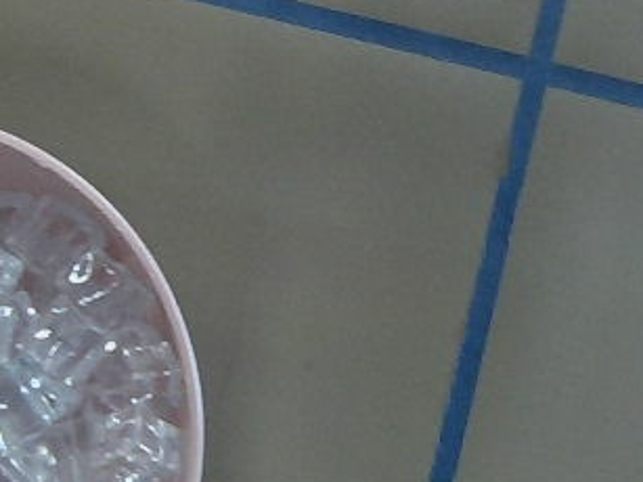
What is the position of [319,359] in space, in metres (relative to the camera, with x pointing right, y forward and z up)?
(-0.001, 0.395, -0.048)

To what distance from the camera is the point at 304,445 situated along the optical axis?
0.394 meters

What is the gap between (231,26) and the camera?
1.313 feet

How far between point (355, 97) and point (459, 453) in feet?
0.496

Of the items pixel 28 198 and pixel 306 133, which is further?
pixel 306 133

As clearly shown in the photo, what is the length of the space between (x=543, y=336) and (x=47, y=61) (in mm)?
233

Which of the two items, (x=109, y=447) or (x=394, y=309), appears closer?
(x=109, y=447)

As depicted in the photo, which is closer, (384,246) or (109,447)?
(109,447)

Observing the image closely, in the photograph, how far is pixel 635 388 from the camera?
0.392 metres

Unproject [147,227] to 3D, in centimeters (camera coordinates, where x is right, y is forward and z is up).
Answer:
(-7.1, 39.8, 0.6)

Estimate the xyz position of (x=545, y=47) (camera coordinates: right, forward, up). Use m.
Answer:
(0.093, 0.397, 0.080)

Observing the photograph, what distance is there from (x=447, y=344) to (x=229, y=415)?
0.093 m

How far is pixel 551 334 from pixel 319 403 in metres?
0.098

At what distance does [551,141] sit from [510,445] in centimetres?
12.5

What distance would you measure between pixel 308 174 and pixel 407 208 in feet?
0.140

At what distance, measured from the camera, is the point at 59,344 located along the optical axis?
341mm

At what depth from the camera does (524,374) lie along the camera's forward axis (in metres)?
0.393

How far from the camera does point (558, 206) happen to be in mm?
395

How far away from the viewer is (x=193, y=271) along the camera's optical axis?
0.397m

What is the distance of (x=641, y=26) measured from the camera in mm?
397

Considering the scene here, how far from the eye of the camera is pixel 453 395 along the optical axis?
0.393m
